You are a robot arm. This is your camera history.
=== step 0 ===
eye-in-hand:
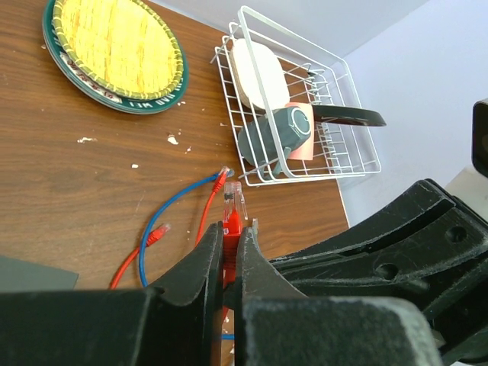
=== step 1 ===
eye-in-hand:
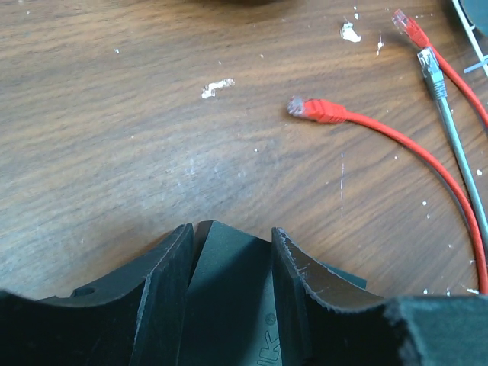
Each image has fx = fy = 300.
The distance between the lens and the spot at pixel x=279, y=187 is 17.2 cm.
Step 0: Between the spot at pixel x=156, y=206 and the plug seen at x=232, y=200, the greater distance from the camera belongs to the spot at pixel x=156, y=206.
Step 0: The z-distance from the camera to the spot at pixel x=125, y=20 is 44.2 cm.
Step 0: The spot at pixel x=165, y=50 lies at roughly 47.2 cm from the camera.
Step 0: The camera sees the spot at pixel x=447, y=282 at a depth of 12.9 cm.
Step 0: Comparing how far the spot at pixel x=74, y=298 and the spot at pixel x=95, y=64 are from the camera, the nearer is the spot at pixel x=74, y=298.
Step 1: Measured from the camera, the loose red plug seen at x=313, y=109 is 17.7 cm away.
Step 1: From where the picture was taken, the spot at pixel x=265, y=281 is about 14.0 cm away.
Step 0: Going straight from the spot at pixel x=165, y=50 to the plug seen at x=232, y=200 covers 41.7 cm.
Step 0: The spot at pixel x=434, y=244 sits 13.3 cm from the camera.
